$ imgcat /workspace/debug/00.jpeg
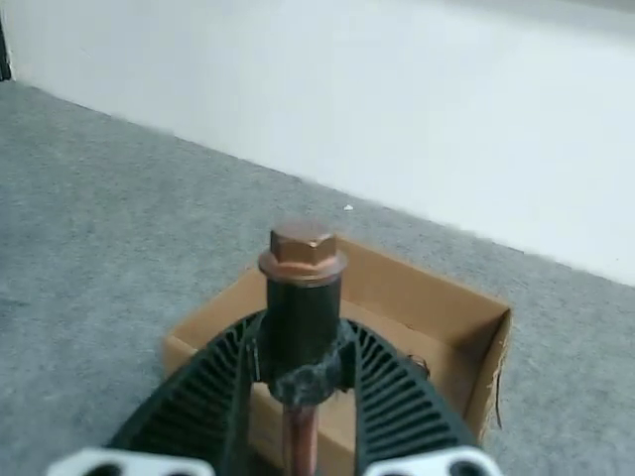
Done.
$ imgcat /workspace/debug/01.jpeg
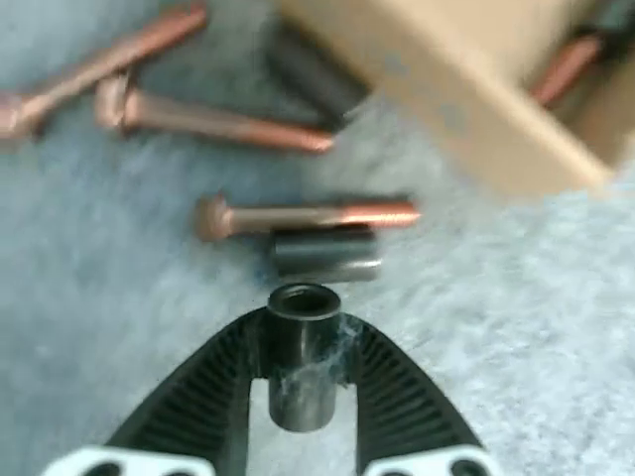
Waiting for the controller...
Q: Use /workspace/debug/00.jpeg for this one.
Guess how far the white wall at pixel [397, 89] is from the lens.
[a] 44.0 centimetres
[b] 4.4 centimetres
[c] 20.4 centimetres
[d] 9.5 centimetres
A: a
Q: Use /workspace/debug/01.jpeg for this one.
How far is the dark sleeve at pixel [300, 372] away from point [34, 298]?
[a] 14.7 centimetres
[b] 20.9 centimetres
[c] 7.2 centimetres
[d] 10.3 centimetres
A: d
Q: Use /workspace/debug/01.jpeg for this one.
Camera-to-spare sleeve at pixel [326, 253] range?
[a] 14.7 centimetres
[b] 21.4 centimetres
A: a
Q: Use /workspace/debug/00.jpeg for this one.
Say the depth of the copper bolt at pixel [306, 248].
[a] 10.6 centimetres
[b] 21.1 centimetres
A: a
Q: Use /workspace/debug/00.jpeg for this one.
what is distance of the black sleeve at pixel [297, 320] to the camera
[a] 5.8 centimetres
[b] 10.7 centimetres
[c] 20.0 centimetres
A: b
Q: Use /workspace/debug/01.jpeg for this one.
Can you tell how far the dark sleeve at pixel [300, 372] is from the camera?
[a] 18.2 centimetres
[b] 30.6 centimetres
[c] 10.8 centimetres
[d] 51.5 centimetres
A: c
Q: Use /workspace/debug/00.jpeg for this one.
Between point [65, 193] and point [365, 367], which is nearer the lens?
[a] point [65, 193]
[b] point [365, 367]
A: b
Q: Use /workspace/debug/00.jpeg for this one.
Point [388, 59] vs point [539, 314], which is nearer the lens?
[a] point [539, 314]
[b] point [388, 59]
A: a
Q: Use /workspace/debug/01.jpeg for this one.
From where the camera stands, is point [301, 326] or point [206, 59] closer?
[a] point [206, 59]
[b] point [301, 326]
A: b
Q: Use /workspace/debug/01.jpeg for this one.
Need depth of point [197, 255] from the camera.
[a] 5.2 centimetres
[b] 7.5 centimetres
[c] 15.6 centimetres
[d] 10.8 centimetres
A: c
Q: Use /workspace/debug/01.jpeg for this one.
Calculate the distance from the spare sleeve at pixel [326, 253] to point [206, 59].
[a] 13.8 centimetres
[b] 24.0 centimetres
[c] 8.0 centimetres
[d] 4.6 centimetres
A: c
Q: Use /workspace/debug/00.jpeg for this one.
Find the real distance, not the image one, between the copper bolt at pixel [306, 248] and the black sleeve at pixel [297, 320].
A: 1.8 centimetres
